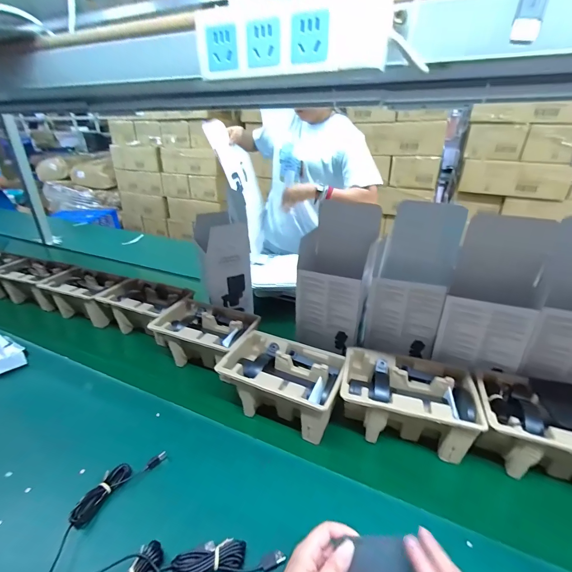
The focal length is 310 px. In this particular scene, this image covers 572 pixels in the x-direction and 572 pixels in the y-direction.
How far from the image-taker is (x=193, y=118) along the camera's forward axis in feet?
6.688

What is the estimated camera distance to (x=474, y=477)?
54.2 centimetres

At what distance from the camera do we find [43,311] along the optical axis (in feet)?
3.158

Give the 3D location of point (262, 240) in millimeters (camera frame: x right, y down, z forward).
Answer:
(-102, -202, 1355)

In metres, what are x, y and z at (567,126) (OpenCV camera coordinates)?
(1.279, -0.726, 1.402)

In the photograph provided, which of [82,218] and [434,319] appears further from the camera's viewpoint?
[82,218]

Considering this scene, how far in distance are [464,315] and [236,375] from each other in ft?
1.482

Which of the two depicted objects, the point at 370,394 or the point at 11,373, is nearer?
the point at 370,394

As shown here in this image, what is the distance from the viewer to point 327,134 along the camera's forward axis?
111.5 cm

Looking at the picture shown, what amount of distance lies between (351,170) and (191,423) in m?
0.954

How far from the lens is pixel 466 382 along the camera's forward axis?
1.859 feet

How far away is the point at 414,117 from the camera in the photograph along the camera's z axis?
5.280 feet

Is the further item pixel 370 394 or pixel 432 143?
pixel 432 143

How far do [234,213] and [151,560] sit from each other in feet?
2.433

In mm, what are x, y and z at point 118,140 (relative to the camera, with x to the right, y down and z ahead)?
(-1239, -1076, 2282)

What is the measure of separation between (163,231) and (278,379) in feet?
7.682

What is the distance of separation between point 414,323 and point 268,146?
1.014 metres

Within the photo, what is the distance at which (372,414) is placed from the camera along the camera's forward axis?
0.534m

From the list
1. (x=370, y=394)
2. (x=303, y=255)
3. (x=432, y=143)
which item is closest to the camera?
(x=370, y=394)

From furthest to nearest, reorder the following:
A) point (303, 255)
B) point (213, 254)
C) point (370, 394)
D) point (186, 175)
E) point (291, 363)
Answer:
point (186, 175), point (213, 254), point (303, 255), point (291, 363), point (370, 394)

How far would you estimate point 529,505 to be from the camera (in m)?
0.507

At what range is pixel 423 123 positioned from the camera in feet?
5.320

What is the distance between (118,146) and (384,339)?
2514mm
